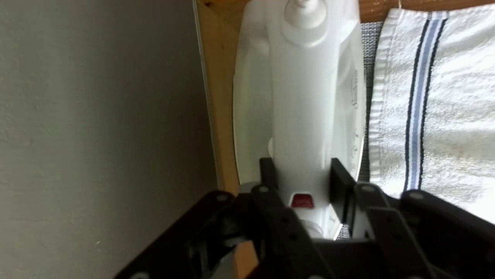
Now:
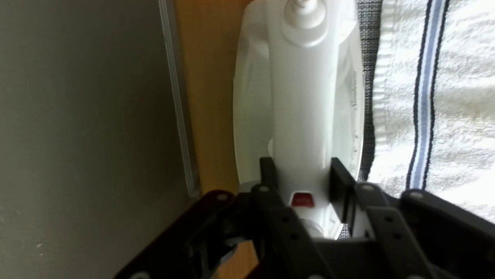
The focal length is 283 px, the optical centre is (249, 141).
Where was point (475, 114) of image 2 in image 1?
[459, 155]
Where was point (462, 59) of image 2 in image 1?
[448, 105]
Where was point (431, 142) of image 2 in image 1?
[421, 176]
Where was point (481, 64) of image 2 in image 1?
[465, 110]
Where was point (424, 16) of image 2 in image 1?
[412, 69]
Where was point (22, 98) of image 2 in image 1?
[86, 124]
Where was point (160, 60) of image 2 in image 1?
[195, 77]
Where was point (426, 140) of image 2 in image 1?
[416, 174]
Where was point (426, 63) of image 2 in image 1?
[415, 109]
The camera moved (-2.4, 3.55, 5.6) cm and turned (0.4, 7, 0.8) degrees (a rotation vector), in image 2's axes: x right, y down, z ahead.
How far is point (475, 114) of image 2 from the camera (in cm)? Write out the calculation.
In image 1: (459, 155)
Lens distortion: small
Without the rotation = (459, 155) rotated by (-0.4, -7, -0.8) degrees = (410, 153)
Parallax in x = 410 - 475 = -65 px
Pixels from centre = 410 - 249 = 161 px
Depth = (focal length · move right - pixels from centre · move ahead) / parallax = (283 · (-2.4) - 161 · 5.6) / (-65) = (-679.2 - 901.6) / (-65) = -1580.8 / (-65) = 24.3 cm
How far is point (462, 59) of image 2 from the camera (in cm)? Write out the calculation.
In image 1: (448, 105)
Lens distortion: small
Without the rotation = (448, 105) rotated by (-0.4, -7, -0.8) degrees = (400, 107)
Parallax in x = 400 - 462 = -62 px
Pixels from centre = 400 - 249 = 151 px
Depth = (focal length · move right - pixels from centre · move ahead) / parallax = (283 · (-2.4) - 151 · 5.6) / (-62) = (-679.2 - 845.6) / (-62) = -1524.8 / (-62) = 24.6 cm
